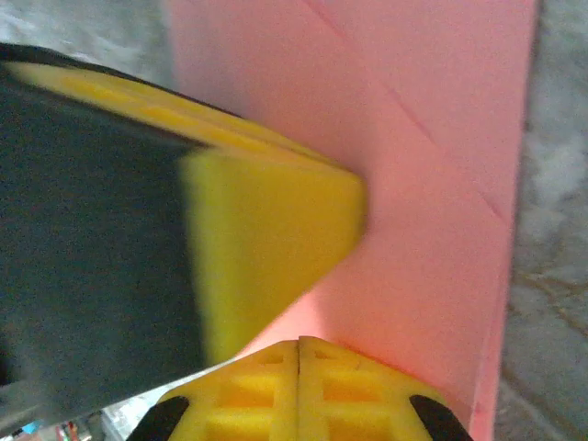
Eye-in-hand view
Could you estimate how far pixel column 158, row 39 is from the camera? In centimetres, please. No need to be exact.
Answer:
11cm
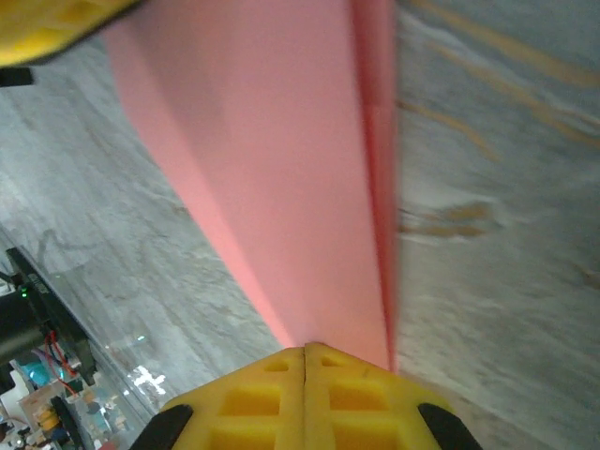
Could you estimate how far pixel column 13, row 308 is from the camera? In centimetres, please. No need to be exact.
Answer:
35cm
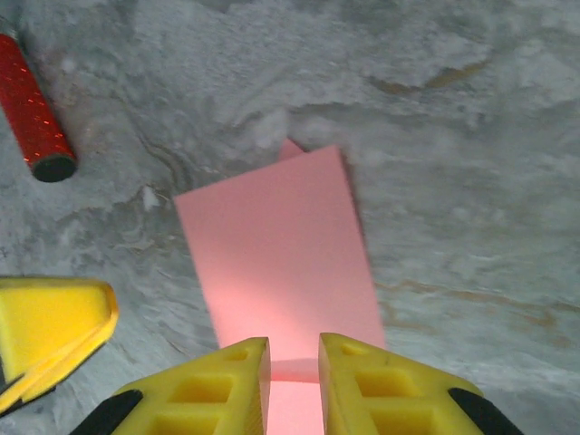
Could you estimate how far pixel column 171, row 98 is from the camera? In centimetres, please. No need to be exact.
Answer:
22cm
